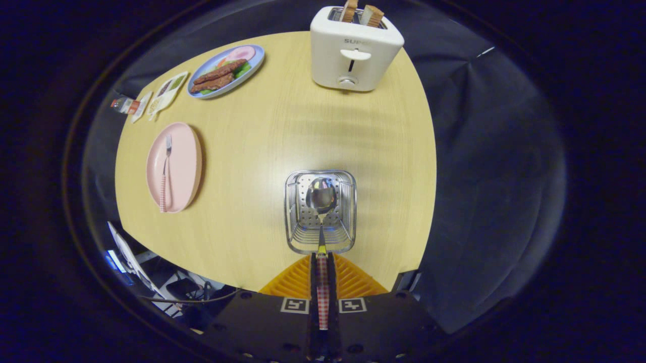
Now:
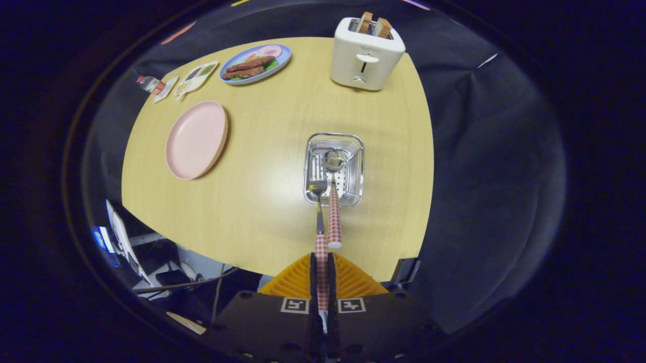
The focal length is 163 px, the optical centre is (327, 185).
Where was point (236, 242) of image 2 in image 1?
[236, 268]
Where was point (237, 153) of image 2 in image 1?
[218, 178]
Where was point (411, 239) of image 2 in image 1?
[412, 251]
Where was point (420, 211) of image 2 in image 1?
[421, 225]
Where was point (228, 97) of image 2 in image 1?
[199, 113]
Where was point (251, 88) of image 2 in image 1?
[222, 101]
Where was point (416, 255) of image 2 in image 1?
[416, 267]
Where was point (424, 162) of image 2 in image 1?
[426, 171]
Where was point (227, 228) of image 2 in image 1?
[225, 255]
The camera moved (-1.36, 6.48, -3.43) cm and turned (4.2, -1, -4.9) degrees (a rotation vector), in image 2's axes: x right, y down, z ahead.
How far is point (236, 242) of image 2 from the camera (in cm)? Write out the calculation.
Match in image 1: (236, 268)
Lens distortion: too large to triangulate
Estimated depth ≈ 27.6 cm
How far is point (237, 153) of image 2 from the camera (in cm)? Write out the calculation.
Match in image 1: (218, 178)
Lens distortion: too large to triangulate
Estimated depth ≈ 29.5 cm
